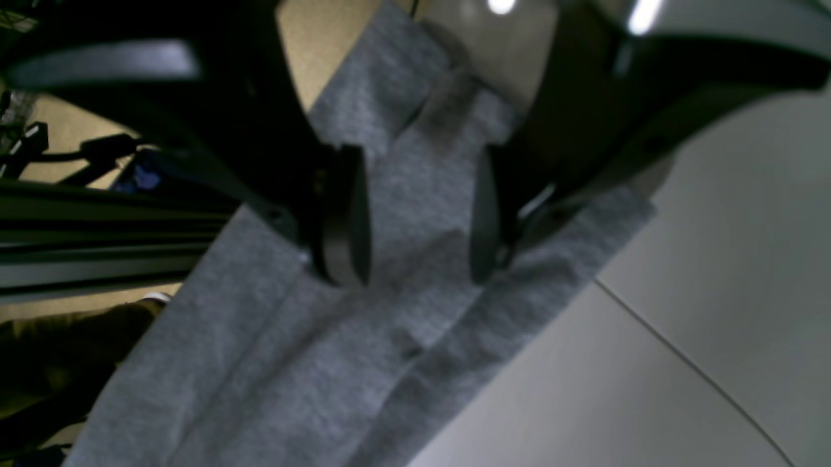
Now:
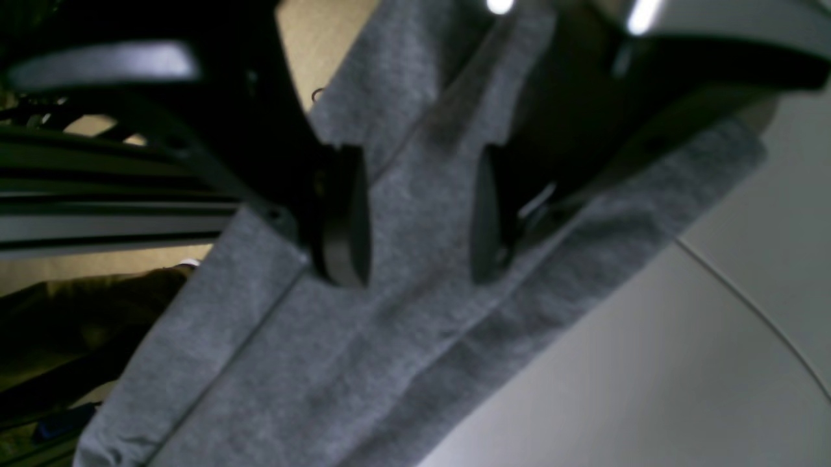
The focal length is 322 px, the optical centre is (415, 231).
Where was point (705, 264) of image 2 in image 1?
[626, 306]
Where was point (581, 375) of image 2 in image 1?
[529, 411]
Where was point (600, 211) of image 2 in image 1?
[533, 261]
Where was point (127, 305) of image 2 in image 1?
[88, 345]
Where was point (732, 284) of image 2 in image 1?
[651, 324]
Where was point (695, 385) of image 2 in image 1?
[628, 418]
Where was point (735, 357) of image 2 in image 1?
[661, 391]
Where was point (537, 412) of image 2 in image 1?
[493, 450]
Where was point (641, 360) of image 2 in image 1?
[579, 395]
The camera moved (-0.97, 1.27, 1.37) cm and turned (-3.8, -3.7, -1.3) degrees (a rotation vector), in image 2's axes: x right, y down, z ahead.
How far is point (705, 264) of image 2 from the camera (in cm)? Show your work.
In image 1: (626, 306)
Lens distortion: too large to triangulate
Estimated depth ≈ 13.4 cm
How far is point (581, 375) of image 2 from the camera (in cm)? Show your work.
In image 1: (529, 411)
Lens distortion: too large to triangulate
Estimated depth ≈ 14.9 cm
